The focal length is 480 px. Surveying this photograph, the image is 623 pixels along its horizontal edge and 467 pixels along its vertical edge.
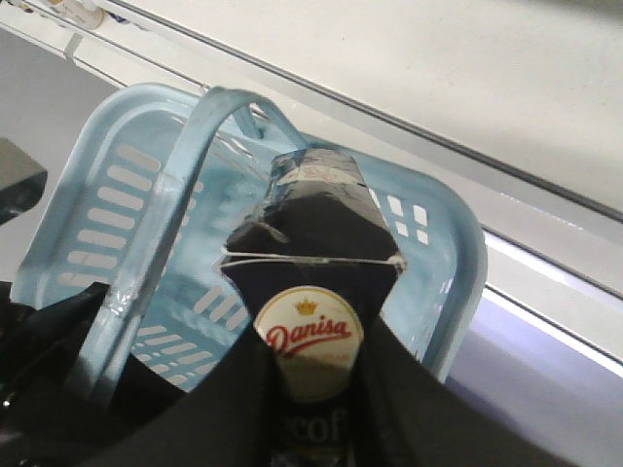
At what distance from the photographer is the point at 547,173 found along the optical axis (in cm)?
35.8

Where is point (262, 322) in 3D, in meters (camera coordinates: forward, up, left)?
(0.100, -0.022, 0.010)

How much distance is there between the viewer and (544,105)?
0.37 metres

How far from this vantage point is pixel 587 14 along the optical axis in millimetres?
377

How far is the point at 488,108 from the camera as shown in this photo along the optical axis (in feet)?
1.28

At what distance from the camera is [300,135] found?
23.4 cm

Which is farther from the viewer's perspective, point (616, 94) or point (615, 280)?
point (615, 280)

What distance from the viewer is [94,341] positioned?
178 mm

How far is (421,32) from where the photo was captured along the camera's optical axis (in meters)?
0.44

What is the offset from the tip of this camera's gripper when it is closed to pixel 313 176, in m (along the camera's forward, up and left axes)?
(0.030, 0.043, -0.001)

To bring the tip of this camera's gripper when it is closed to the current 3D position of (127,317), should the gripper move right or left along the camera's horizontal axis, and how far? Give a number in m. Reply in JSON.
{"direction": "left", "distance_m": 0.068}

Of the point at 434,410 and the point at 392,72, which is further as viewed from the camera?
the point at 392,72

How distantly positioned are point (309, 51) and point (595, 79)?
0.840 ft

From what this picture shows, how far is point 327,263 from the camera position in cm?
9.8

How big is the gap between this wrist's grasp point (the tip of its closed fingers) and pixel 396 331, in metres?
0.24

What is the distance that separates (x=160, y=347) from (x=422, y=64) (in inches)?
12.82

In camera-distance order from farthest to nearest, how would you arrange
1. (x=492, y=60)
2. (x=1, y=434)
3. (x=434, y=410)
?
1. (x=492, y=60)
2. (x=1, y=434)
3. (x=434, y=410)

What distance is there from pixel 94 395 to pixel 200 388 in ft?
0.41

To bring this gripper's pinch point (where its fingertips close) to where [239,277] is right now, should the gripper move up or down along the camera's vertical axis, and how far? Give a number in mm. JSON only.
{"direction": "up", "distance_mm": 18}

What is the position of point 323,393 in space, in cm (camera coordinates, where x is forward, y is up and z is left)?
(10.0, -3.6, -0.3)

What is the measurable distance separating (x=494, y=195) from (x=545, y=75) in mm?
100

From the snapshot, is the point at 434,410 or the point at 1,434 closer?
the point at 434,410

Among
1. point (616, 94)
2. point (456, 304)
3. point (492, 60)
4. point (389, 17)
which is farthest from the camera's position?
point (389, 17)

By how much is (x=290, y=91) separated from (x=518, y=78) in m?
0.22

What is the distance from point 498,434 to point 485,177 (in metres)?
0.35

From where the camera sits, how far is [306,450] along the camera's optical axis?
100 mm

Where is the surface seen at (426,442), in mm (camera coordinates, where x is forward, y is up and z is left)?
(63, -29, -15)
